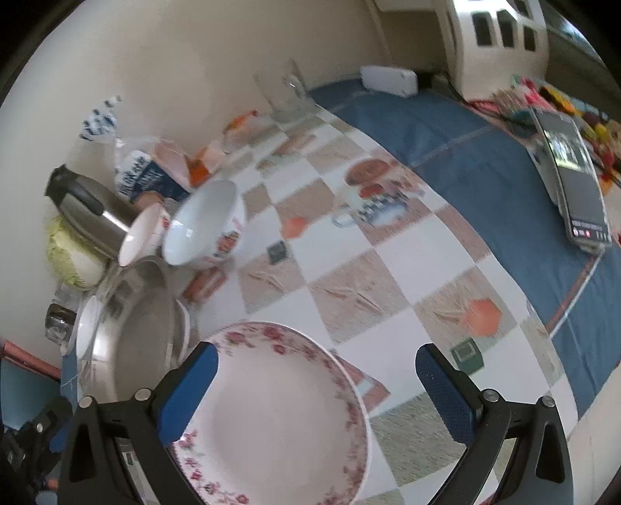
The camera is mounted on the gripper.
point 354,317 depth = 7.1 inches
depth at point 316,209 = 9.8 inches
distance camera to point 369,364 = 6.4 inches
